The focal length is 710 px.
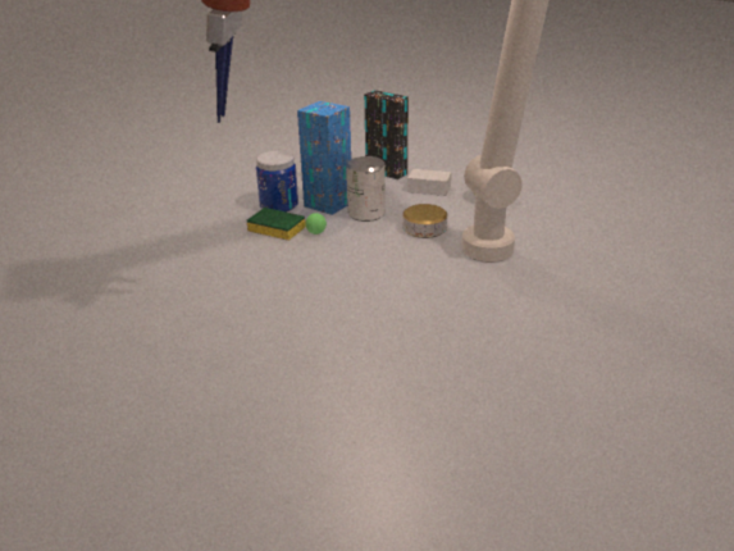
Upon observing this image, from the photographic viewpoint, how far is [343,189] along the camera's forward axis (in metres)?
1.426

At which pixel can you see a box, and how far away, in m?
(324, 155), 1.362 m

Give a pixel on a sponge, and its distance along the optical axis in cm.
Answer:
(276,223), 133.5 cm

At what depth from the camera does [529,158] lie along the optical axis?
1663 millimetres

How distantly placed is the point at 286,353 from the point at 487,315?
31.4 cm

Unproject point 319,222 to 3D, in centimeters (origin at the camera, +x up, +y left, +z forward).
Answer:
(9.9, 8.8, 132.5)

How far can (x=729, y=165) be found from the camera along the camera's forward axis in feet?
5.241

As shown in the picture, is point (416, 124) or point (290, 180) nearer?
point (290, 180)

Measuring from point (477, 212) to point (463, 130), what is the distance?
0.672 m

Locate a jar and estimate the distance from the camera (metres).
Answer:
(277, 181), 1.392 metres

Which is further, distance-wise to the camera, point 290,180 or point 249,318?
point 290,180

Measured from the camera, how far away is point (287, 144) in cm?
178.0

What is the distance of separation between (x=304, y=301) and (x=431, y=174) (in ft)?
1.629

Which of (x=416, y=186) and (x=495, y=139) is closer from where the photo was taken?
(x=495, y=139)

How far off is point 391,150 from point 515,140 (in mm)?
430

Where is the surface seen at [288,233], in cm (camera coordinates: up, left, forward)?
(7.7, 14.5, 132.0)

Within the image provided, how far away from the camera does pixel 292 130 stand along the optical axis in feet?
6.141

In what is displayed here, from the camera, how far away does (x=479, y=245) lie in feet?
4.034

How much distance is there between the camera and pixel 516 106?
112.7 cm

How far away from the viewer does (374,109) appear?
152.4 centimetres

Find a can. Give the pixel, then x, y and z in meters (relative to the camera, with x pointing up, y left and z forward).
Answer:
(365,189), at (0.164, 0.003, 1.352)
